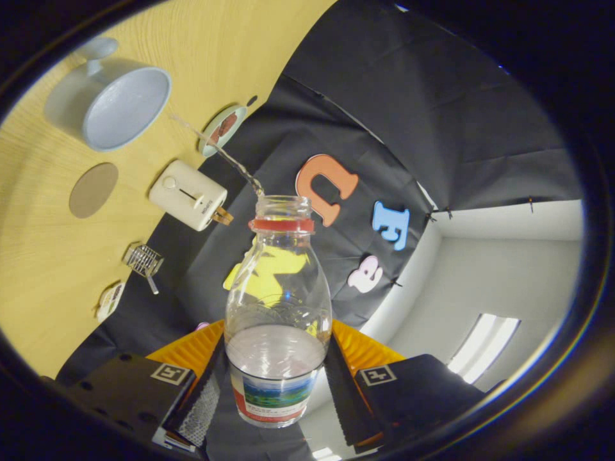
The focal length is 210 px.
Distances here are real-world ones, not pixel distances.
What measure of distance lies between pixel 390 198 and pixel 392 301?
2.939 feet

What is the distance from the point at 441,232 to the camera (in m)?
1.659

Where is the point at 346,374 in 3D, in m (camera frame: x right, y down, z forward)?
(0.020, 0.071, 0.069)

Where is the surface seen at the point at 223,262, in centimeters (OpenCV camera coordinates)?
(-33.6, 14.9, 78.8)

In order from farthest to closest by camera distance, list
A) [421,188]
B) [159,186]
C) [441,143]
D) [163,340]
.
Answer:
1. [421,188]
2. [441,143]
3. [163,340]
4. [159,186]

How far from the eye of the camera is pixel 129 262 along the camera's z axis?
16.00 inches

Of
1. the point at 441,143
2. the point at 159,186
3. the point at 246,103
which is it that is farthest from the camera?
the point at 441,143

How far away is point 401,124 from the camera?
844 mm

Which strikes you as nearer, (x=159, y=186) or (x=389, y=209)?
(x=159, y=186)

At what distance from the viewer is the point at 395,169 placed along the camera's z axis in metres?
1.153

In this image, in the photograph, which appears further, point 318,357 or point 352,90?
point 352,90

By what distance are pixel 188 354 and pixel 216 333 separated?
2.9 centimetres

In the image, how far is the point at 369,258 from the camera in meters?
1.223

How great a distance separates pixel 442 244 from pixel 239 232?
1.805 meters

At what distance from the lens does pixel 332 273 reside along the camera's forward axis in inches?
43.56

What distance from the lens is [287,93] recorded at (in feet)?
2.588

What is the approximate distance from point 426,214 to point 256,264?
65.32 inches

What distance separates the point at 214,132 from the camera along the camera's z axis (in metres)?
0.449

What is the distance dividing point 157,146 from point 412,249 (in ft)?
5.233

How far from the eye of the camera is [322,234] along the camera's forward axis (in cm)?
102.4

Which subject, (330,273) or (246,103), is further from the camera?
(330,273)

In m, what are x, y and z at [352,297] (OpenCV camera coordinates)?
(0.287, 0.469, 1.228)

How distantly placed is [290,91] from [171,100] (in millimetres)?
823
